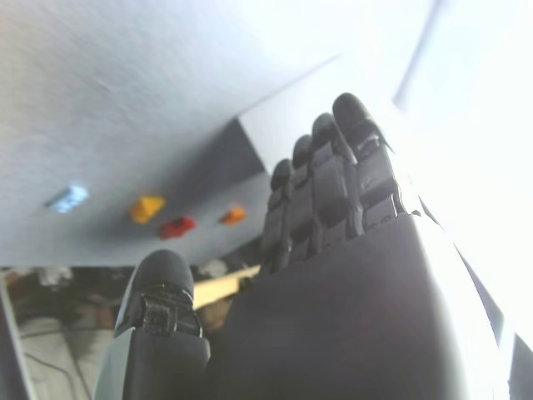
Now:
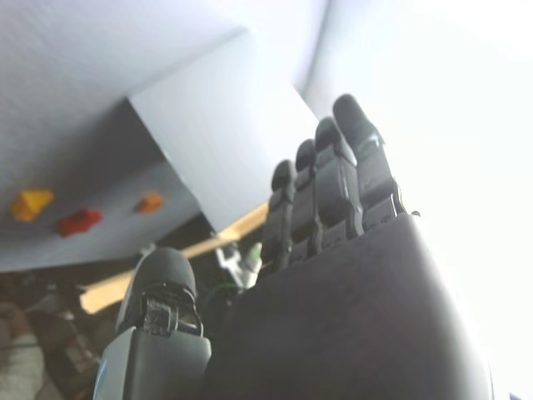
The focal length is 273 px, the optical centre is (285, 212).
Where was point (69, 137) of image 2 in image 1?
[186, 151]
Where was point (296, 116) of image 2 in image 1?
[394, 132]
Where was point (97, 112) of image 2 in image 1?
[212, 130]
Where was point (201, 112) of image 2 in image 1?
[301, 130]
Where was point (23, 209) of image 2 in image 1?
[140, 212]
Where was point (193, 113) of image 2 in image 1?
[294, 131]
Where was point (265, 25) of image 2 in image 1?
[363, 47]
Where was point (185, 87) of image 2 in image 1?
[287, 107]
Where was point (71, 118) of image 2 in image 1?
[191, 135]
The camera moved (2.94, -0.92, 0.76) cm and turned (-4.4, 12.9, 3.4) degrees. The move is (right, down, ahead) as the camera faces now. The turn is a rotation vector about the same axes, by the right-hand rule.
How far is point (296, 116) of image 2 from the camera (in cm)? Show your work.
In image 1: (394, 132)
Lens distortion: small
With the camera's turn undone = (394, 132) rotated by (4.4, -12.9, -3.4) degrees = (324, 110)
Shift in x = 324 − 296 = 28 px
Pixels from centre = 324 − 285 = 39 px
Depth = (focal length × move right − pixels from centre × move ahead) / shift = (273 × 2.94 − 39 × 0.76) / 28 = (802.62 − 29.64) / 28 = 772.98 / 28 = 27.6 cm
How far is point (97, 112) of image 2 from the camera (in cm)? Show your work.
In image 1: (212, 130)
Lens distortion: small
With the camera's turn undone = (212, 130) rotated by (4.4, -12.9, -3.4) degrees = (131, 104)
Shift in x = 131 − 97 = 34 px
Pixels from centre = 131 − 285 = -154 px
Depth = (focal length × move right − pixels from centre × move ahead) / shift = (273 × 2.94 − (-154) × 0.76) / 34 = (802.62 − (-117.04)) / 34 = 919.66 / 34 = 27.0 cm
